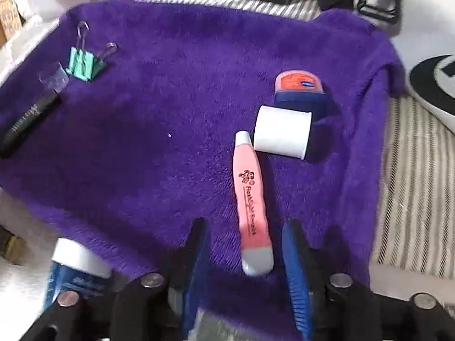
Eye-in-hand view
the white tape roll at (282,132) physical width:
31mm
